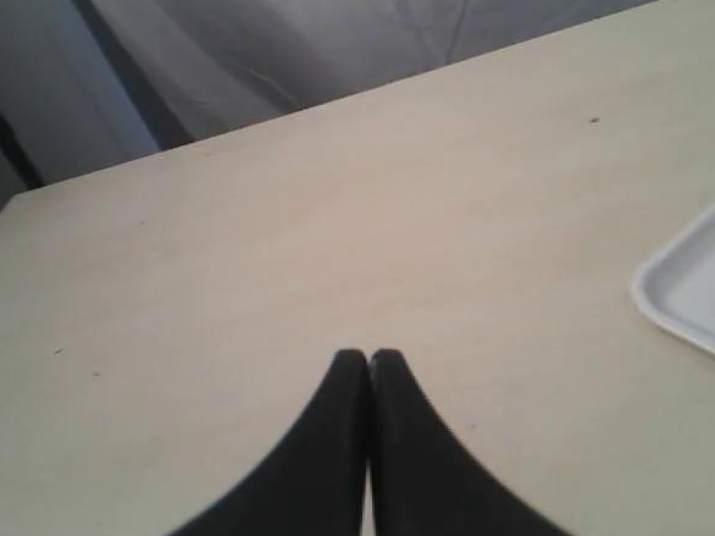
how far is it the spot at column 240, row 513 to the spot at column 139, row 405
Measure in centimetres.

~34.2 centimeters

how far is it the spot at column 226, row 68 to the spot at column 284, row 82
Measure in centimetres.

~8.9 centimeters

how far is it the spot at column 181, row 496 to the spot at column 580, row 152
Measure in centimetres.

~36.0 centimeters

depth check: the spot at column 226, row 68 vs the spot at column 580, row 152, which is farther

The spot at column 226, row 68

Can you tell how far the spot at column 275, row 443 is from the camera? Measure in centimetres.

~32.8 centimeters

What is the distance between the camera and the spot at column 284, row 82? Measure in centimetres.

~87.4 centimeters

